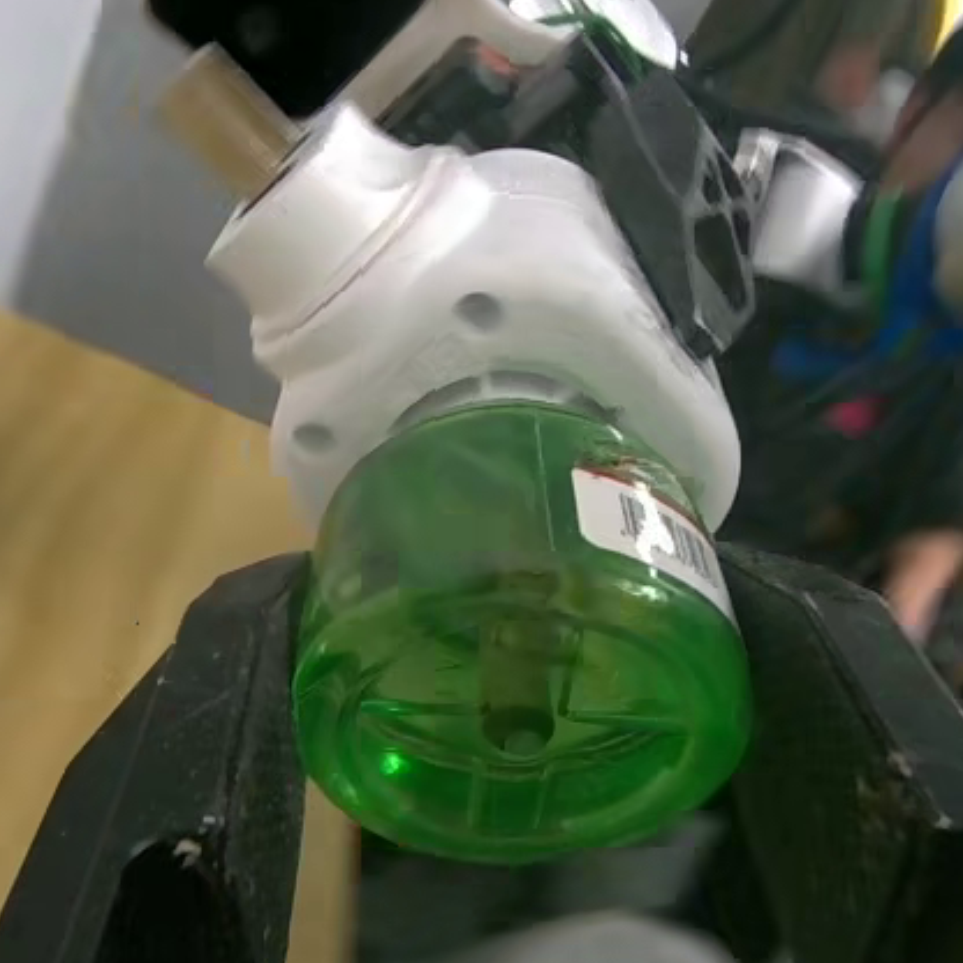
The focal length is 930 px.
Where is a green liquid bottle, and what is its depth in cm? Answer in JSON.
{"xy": [519, 688], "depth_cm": 8.1}
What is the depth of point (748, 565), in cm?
8.9
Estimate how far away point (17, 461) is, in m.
0.462
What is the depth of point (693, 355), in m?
0.110
